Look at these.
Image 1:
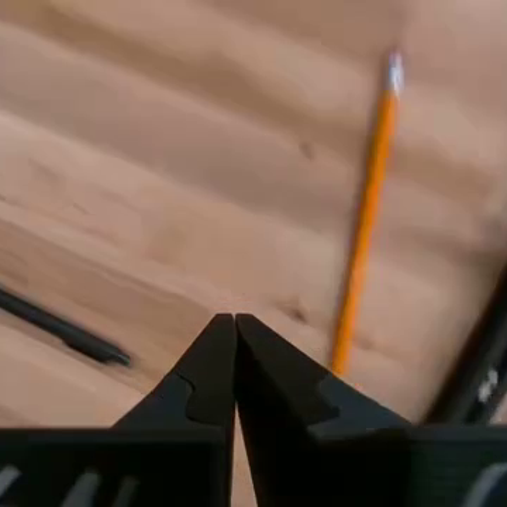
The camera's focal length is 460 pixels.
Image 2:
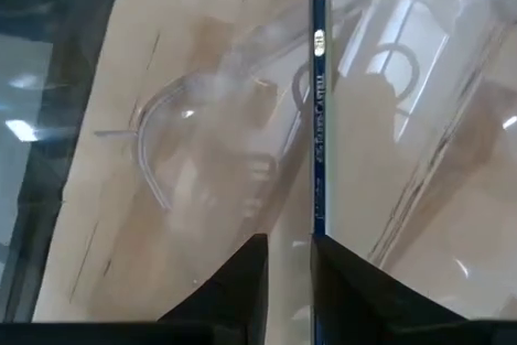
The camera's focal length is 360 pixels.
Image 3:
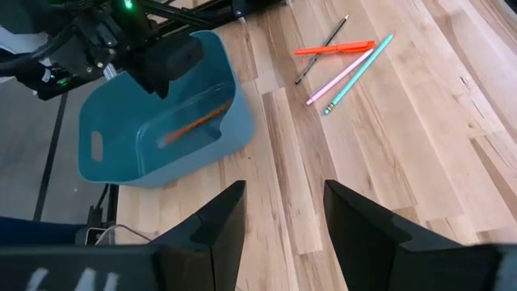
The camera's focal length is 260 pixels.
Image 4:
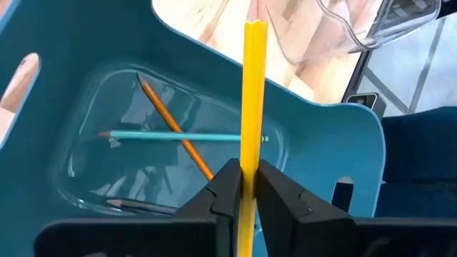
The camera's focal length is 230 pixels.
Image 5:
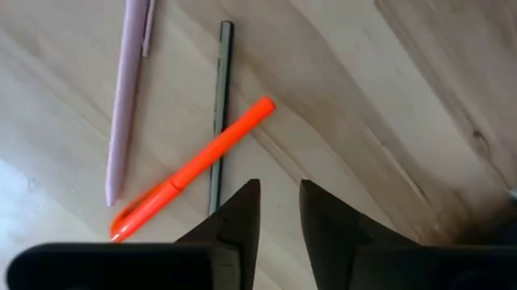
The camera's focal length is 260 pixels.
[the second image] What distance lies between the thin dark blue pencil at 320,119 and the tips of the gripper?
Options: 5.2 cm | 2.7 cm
5.2 cm
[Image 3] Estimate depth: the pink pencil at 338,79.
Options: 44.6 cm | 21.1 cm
44.6 cm
